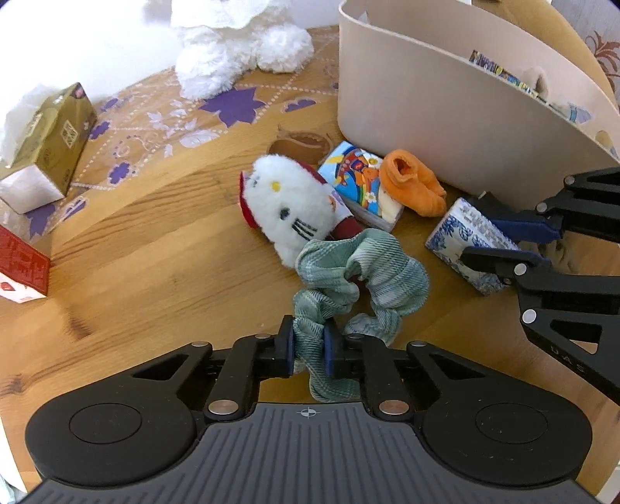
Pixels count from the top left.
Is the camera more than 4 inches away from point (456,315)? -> Yes.
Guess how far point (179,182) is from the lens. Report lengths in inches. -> 8.5
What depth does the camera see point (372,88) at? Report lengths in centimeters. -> 15.9
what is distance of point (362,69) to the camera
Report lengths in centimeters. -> 15.0
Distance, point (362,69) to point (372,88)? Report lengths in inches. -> 0.6
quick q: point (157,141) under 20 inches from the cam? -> Yes.
